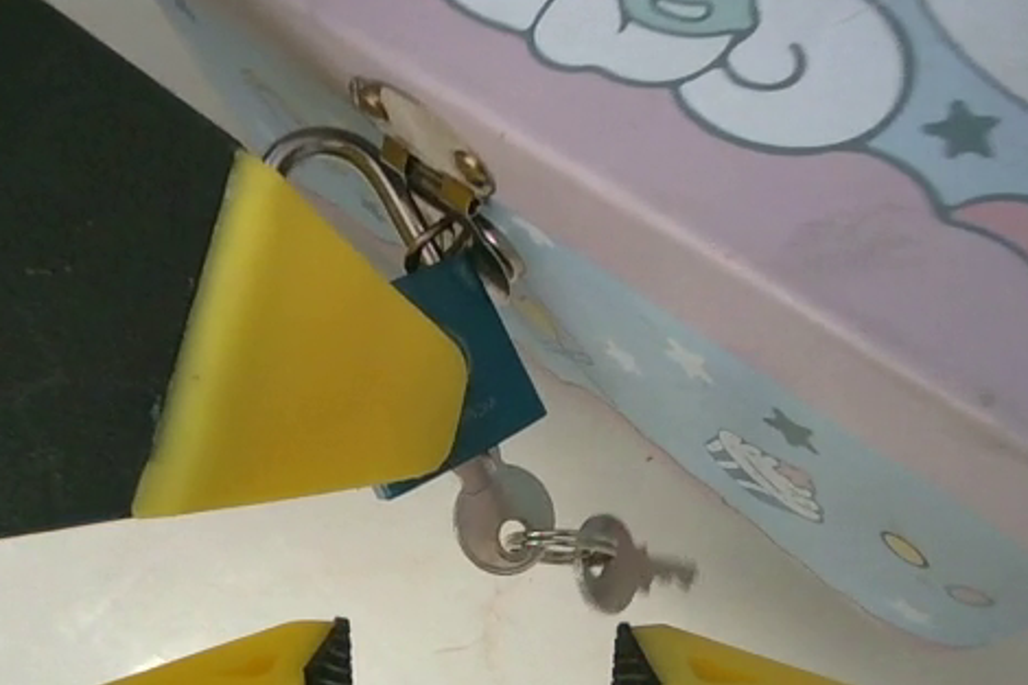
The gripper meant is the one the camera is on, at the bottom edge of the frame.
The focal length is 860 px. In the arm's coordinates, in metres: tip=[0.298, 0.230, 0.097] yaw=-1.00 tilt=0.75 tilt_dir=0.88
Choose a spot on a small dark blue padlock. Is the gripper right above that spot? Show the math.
Small dark blue padlock: pixel (480, 364)
Spot straight below the gripper: (591, 621)
Gap right in the image: about -0.003 m
Gap up in the image: about 0.035 m
Image right, in the arm's axes = (cos(yaw), sin(yaw)) = (cos(-1.00), sin(-1.00)) = (0.540, -0.841)
Image up, in the arm's axes = (-sin(yaw), cos(yaw)) = (0.841, 0.540)
Move = gap right * image right + gap up * image up = -0.003 * (0.540, -0.841) + 0.035 * (0.841, 0.540) = (0.028, 0.021) m
Goal = tip + move = (0.298, 0.230) + (0.028, 0.021) = (0.326, 0.251) m
Length of the move = sqrt(0.028^2 + 0.021^2) = 0.035 m
Lined up (within 0.02 m)? 0.035 >= 0.02, so no
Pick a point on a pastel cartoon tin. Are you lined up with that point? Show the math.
Pastel cartoon tin: pixel (803, 117)
Spot straight below the gripper: (591, 621)
Gap right in the image: about 0.036 m
Gap up in the image: about 0.052 m
Image right, in the arm's axes = (cos(yaw), sin(yaw)) = (cos(-1.00), sin(-1.00)) = (0.540, -0.841)
Image up, in the arm's axes = (-sin(yaw), cos(yaw)) = (0.841, 0.540)
Move = gap right * image right + gap up * image up = 0.036 * (0.540, -0.841) + 0.052 * (0.841, 0.540) = (0.063, -0.002) m
Goal = tip + move = (0.298, 0.230) + (0.063, -0.002) = (0.361, 0.228) m
Length of the move = sqrt(0.063^2 + (-0.002)^2) = 0.063 m
Lined up (within 0.02 m)? 0.063 >= 0.02, so no
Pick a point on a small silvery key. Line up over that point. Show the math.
Small silvery key: pixel (493, 511)
Spot straight below the gripper: (591, 621)
Gap right in the image: about -0.004 m
Gap up in the image: about 0.018 m
Image right, in the arm's axes = (cos(yaw), sin(yaw)) = (cos(-1.00), sin(-1.00)) = (0.540, -0.841)
Image up, in the arm's axes = (-sin(yaw), cos(yaw)) = (0.841, 0.540)
Move = gap right * image right + gap up * image up = -0.004 * (0.540, -0.841) + 0.018 * (0.841, 0.540) = (0.013, 0.013) m
Goal = tip + move = (0.298, 0.230) + (0.013, 0.013) = (0.311, 0.243) m
Length of the move = sqrt(0.013^2 + 0.013^2) = 0.018 m
Lined up already (within 0.02 m)? 0.018 < 0.02, so yes
